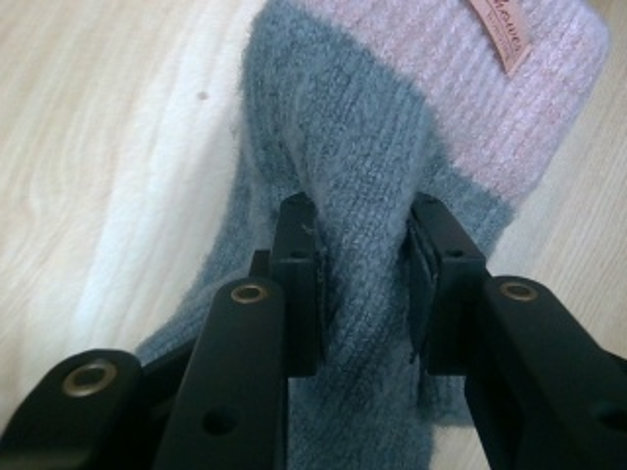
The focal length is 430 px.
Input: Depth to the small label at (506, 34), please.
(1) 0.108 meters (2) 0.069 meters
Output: (1)
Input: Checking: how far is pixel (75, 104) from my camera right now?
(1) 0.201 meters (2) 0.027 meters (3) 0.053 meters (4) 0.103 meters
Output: (1)
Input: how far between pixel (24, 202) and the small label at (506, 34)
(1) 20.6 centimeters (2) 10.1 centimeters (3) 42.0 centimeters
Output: (1)
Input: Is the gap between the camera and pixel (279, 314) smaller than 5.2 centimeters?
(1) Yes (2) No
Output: (2)
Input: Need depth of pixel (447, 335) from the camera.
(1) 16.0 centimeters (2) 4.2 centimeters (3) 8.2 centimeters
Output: (3)
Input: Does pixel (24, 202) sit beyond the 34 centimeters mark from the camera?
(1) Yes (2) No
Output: (2)
